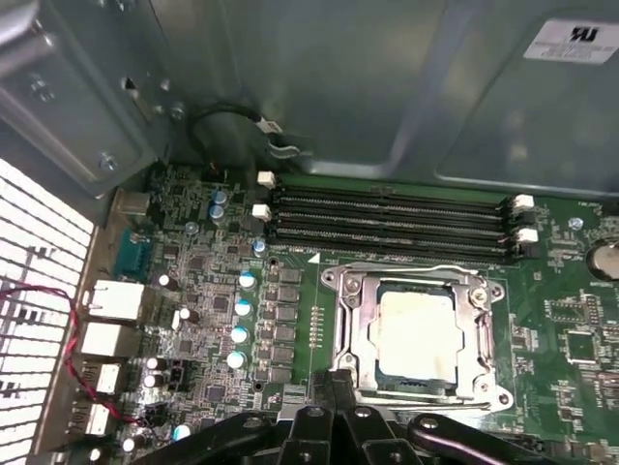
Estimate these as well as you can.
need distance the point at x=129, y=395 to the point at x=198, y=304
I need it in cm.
They're about 5.7 cm apart.

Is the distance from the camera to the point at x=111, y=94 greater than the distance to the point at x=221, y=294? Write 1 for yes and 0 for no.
0

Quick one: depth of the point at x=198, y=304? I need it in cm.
Looks like 21.1 cm.

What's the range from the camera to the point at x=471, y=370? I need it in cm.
19.6 cm, roughly.

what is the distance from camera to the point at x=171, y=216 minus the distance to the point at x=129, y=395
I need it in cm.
By about 3.3 cm.

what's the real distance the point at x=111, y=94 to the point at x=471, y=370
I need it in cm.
Straight line: 20.7 cm.

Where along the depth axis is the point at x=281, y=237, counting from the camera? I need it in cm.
Close to 22.2 cm.

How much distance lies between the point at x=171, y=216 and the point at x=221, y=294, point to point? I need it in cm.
Close to 5.7 cm.

